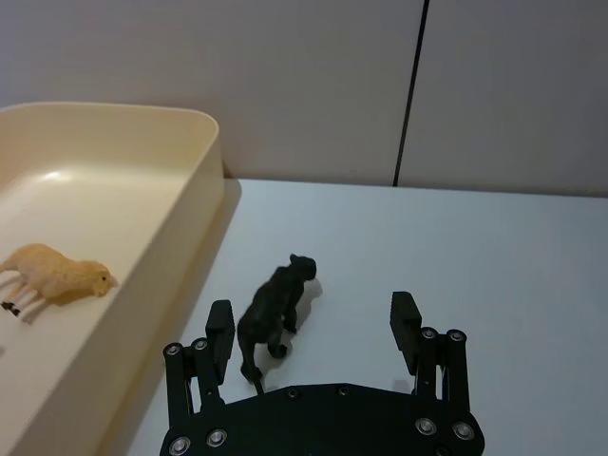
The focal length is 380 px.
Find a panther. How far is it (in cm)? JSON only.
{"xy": [271, 316], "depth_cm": 22.7}
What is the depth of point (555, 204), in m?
0.369
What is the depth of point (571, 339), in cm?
26.3
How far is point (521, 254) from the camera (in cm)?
32.4
